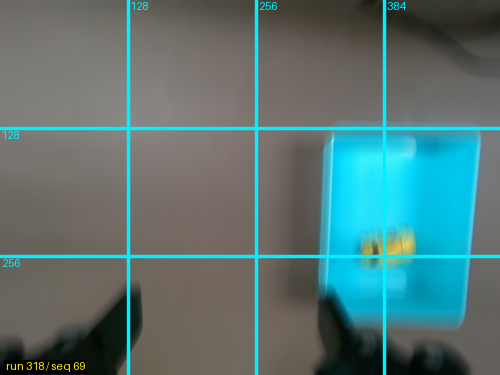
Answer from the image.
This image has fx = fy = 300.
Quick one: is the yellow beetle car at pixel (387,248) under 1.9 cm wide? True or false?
False
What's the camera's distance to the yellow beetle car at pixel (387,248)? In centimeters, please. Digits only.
56.7
